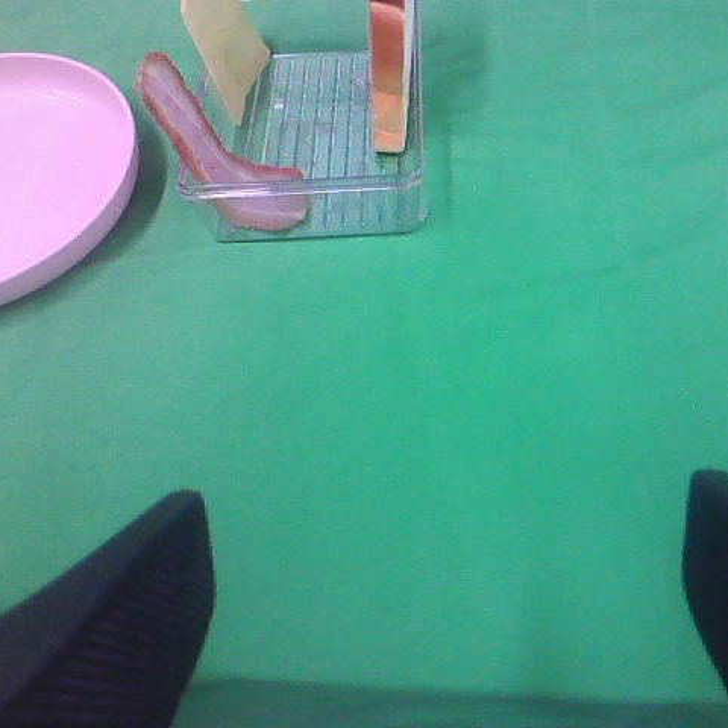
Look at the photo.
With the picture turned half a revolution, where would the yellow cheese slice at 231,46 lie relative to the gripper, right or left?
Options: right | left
right
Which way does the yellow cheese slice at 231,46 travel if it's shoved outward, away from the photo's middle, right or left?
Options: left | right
left
